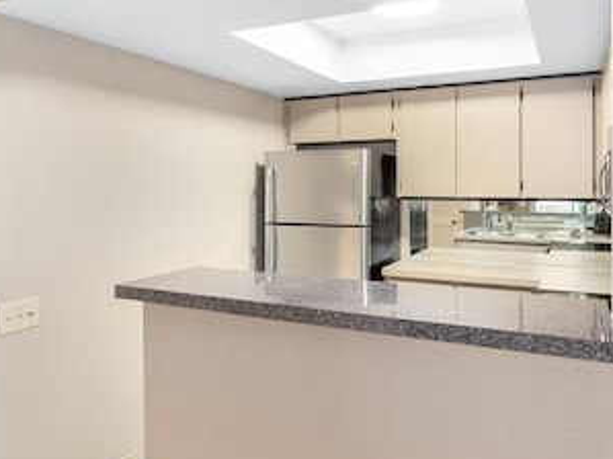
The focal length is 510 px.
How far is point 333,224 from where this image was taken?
10.5ft

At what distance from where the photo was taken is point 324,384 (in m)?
1.24

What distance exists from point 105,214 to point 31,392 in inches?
30.7

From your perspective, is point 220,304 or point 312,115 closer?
point 220,304

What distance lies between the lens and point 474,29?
286 cm

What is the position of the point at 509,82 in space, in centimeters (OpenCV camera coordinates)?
(126, -92, 300)

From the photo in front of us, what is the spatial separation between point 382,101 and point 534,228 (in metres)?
1.29

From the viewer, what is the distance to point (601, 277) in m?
2.34

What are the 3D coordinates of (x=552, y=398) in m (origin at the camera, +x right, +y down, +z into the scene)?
(0.49, 0.33, 1.00)

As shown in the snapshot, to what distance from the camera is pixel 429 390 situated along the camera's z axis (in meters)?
1.12

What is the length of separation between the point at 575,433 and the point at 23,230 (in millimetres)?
1983

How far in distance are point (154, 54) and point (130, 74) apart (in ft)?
0.53

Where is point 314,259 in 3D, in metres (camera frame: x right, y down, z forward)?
(0.06, 0.17, 3.25)

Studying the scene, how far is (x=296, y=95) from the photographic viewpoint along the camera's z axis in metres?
3.57

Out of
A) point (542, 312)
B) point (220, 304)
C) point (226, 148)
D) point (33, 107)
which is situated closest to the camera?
point (542, 312)

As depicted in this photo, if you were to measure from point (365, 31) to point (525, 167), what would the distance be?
4.23 feet

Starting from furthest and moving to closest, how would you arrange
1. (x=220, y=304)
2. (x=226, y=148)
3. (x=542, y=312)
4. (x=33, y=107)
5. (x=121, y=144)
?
(x=226, y=148)
(x=121, y=144)
(x=33, y=107)
(x=220, y=304)
(x=542, y=312)

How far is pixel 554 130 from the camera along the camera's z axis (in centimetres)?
288

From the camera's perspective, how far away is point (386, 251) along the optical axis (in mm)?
3380

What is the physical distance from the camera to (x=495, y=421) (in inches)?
41.7

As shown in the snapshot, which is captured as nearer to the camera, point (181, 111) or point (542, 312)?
point (542, 312)

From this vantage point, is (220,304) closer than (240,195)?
Yes

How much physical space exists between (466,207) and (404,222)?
1.40ft
